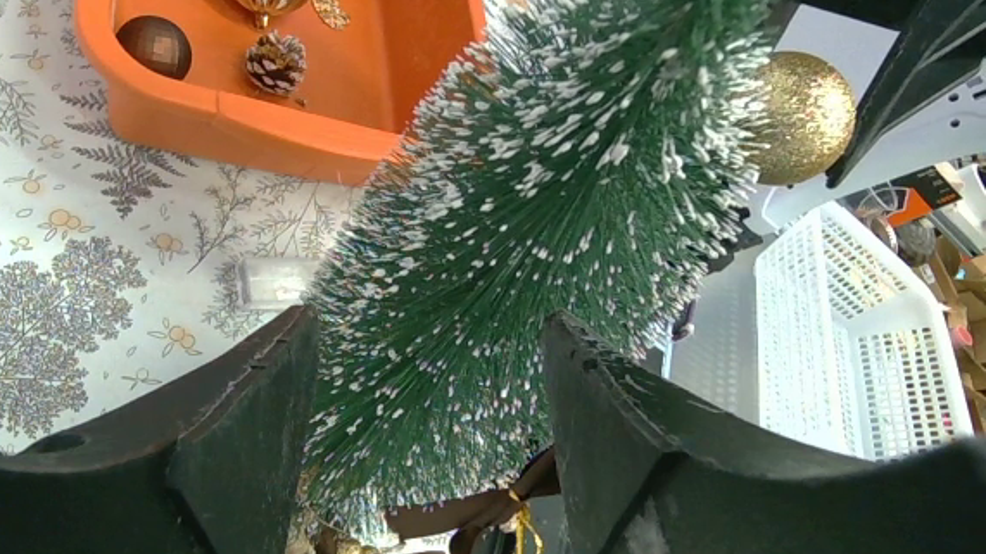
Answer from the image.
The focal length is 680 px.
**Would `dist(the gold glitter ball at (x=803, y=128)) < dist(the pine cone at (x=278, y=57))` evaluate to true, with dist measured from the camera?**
yes

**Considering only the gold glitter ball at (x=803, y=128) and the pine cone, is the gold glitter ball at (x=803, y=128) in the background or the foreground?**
the foreground

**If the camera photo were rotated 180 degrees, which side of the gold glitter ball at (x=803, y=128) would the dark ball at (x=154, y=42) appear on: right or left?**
right

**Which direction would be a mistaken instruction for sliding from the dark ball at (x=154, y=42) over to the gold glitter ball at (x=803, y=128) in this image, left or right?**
left

